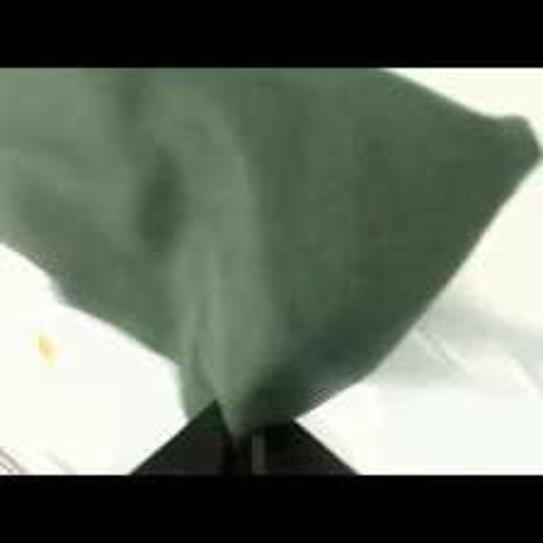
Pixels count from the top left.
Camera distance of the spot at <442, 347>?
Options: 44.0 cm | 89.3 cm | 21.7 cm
21.7 cm
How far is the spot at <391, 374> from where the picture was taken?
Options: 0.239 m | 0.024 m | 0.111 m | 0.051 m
0.239 m
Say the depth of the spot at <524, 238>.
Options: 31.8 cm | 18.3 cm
18.3 cm
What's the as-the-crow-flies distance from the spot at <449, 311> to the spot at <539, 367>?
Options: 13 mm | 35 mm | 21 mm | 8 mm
35 mm
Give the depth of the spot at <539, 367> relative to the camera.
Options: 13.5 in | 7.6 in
7.6 in
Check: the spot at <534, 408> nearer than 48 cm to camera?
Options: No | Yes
Yes
